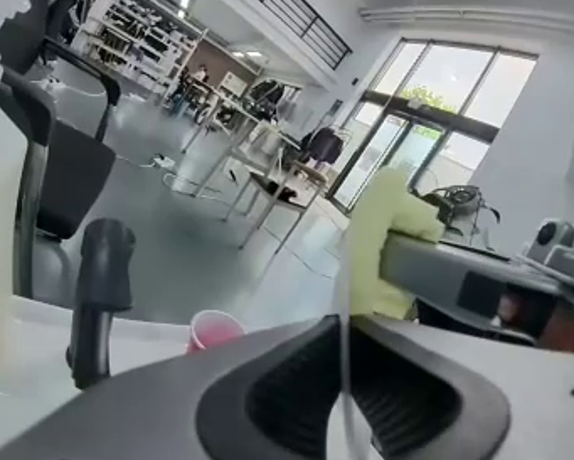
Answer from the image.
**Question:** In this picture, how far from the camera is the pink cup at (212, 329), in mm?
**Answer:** about 330 millimetres

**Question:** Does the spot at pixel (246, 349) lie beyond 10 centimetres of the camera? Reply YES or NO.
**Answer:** NO

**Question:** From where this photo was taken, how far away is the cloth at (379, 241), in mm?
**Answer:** about 133 millimetres

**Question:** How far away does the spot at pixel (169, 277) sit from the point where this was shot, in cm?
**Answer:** about 113.4 centimetres

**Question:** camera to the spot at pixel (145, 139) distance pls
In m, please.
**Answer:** about 2.308 metres

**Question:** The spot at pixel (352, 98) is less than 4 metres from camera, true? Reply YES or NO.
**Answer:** NO

